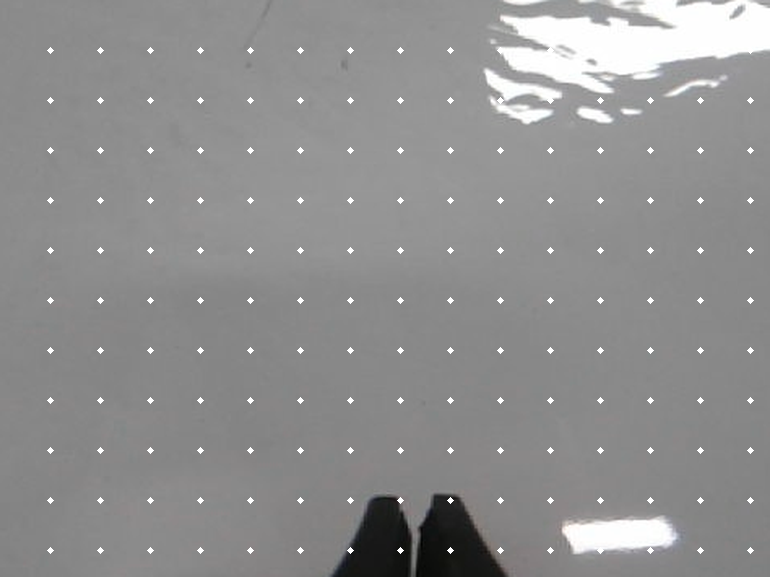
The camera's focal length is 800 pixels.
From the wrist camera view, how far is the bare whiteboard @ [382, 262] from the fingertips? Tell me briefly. My estimate: 6.5 cm.
